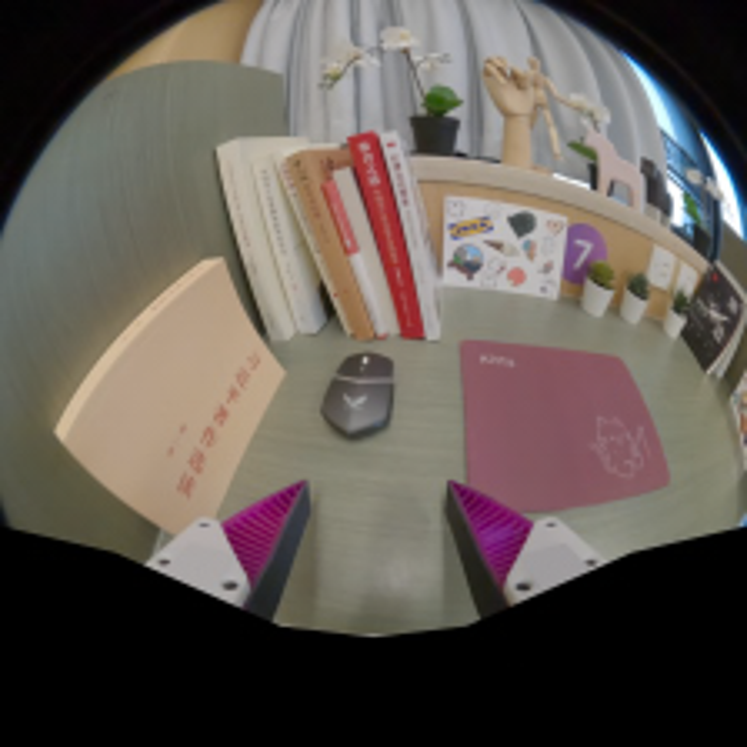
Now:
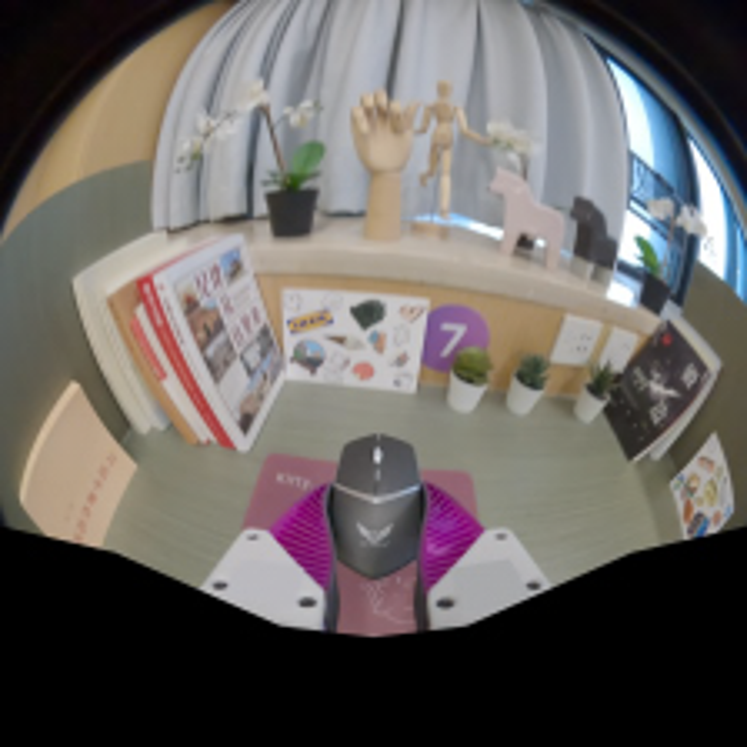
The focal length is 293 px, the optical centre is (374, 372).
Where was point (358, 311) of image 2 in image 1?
[514, 221]
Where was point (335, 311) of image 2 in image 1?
[494, 219]
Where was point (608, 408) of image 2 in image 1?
[684, 331]
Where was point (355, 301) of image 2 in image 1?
[511, 212]
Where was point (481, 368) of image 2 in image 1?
[609, 277]
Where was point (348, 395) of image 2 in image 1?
[506, 297]
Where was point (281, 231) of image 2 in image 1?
[429, 150]
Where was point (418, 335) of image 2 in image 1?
[560, 247]
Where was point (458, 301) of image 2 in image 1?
[586, 222]
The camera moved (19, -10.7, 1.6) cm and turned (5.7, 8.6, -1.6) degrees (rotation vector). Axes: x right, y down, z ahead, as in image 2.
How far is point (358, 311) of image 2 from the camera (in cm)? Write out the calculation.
Same point in image 1: (514, 221)
Lens distortion: too large to triangulate
Estimated depth ≈ 41.1 cm
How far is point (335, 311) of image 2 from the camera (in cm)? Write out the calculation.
Same point in image 1: (494, 219)
Lens distortion: too large to triangulate
Estimated depth ≈ 41.3 cm
